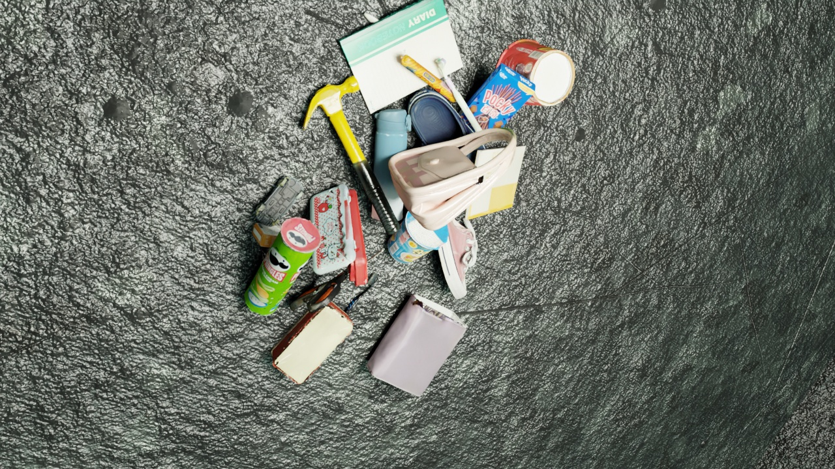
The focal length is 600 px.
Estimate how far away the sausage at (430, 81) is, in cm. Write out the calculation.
Edges: (399, 57), (455, 100)
Actual size ~ 13.5 cm
Size in pixels = sqrt((455 - 399)**2 + (100 - 57)**2) = 71 px
Depth = focal length * actual size / size in pixels = 600 * 13.5 / 71 = 114.1 cm
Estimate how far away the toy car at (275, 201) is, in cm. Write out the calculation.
Edges: (295, 178), (259, 224)
Actual size ~ 10.8 cm
Size in pixels = sqrt((295 - 259)**2 + (224 - 178)**2) = 58 px
Depth = focal length * actual size / size in pixels = 600 * 10.8 / 58 = 111.7 cm
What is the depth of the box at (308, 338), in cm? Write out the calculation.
Edges: (342, 309), (282, 372)
Actual size ~ 17.8 cm
Size in pixels = sqrt((342 - 282)**2 + (372 - 309)**2) = 87 px
Depth = focal length * actual size / size in pixels = 600 * 17.8 / 87 = 122.8 cm
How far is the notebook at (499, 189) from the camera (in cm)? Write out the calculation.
Edges: (525, 146), (468, 218)
Actual size ~ 19.5 cm
Size in pixels = sqrt((525 - 468)**2 + (218 - 146)**2) = 92 px
Depth = focal length * actual size / size in pixels = 600 * 19.5 / 92 = 127.2 cm
